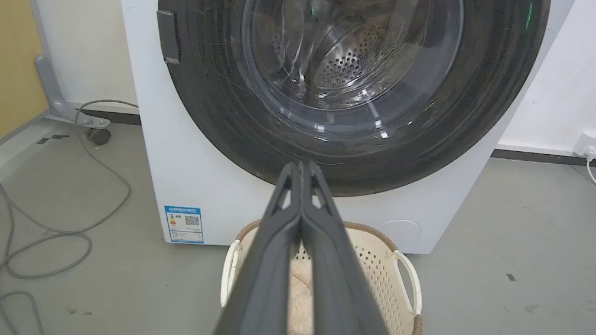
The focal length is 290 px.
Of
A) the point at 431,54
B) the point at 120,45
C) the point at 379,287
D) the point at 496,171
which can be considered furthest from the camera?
the point at 496,171

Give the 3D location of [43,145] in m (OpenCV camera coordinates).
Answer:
(-0.833, -0.071, 0.945)

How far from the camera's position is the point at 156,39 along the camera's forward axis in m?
0.39

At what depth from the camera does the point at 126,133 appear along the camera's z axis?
1.04 m

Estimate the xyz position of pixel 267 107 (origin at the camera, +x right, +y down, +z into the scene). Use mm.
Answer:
(-50, -98, 470)

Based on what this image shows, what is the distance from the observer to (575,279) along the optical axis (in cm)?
72.1

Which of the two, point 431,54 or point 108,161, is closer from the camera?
point 431,54

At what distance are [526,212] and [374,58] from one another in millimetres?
846

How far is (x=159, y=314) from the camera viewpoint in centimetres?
56.9

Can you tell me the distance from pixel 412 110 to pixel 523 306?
0.56 m

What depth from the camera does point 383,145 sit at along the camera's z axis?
487 mm

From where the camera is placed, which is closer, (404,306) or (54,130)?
(404,306)

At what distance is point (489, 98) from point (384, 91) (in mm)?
162

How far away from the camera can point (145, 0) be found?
0.36 m

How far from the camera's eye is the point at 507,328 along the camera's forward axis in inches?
23.89

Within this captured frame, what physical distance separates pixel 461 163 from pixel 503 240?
0.45 meters

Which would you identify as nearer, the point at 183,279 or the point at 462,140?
the point at 462,140

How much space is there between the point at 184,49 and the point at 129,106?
827mm

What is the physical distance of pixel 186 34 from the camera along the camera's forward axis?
0.36 metres

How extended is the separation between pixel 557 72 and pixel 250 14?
3.730ft

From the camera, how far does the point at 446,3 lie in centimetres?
38.5

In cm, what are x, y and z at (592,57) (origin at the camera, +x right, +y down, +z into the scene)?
(102.9, -38.3, 91.0)

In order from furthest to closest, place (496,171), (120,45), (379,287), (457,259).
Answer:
(496,171) → (120,45) → (457,259) → (379,287)
